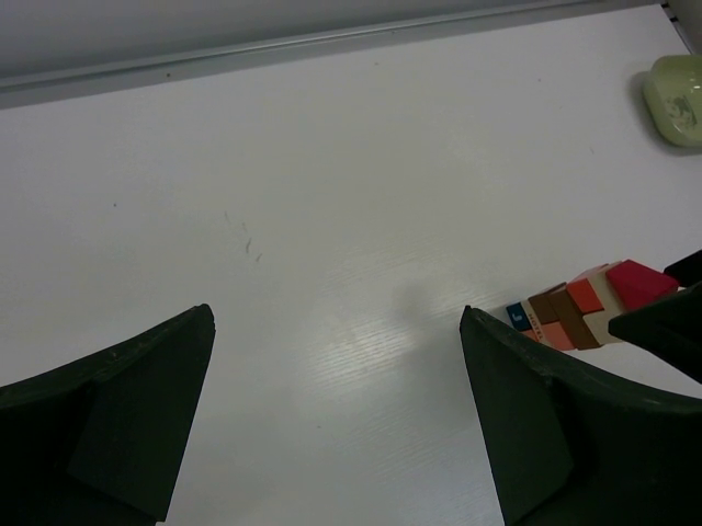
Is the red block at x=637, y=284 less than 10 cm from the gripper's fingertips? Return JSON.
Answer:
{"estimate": false}
